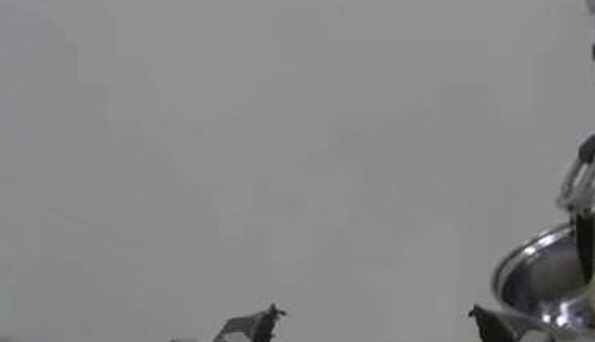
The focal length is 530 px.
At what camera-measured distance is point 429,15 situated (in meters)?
0.655

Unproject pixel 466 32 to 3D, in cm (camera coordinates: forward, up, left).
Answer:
(65.2, 17.4, -21.4)

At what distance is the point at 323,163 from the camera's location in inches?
26.99

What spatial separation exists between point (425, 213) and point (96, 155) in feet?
1.423

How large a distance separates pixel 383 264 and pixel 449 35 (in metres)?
0.307

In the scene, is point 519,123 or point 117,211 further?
point 117,211

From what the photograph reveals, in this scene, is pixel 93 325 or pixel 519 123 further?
pixel 93 325

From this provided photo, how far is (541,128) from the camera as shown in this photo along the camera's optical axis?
653mm

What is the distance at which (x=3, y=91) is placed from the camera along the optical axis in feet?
2.311

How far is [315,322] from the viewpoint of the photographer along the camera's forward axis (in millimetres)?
710

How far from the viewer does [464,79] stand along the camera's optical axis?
2.158 ft

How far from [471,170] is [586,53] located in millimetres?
205

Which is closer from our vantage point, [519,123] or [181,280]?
[519,123]

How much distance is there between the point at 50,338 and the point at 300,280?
1.157 feet

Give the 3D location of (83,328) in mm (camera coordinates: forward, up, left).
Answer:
(734, -215, 290)

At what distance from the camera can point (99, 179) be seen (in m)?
0.709

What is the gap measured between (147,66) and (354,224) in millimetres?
332

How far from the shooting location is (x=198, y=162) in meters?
0.698

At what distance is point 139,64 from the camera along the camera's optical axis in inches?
27.15

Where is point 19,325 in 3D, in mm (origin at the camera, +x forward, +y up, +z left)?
(738, -210, 375)

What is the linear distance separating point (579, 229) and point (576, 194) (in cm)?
3.6
